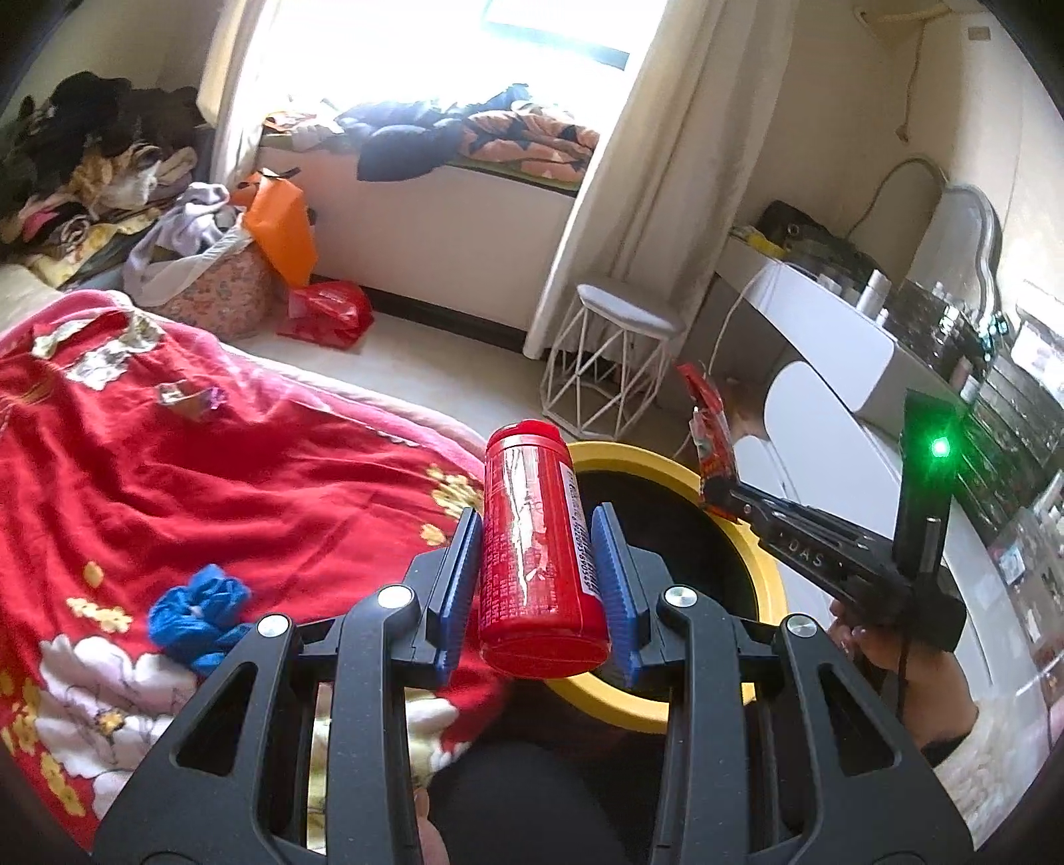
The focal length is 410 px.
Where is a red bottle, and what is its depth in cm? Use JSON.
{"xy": [540, 605], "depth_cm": 8.5}
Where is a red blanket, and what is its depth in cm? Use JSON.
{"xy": [312, 494], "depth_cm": 27.0}
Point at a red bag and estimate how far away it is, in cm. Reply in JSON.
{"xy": [326, 313], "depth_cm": 128.1}
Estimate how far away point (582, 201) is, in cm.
103.7
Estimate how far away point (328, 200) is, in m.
1.30
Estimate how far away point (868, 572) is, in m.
0.12
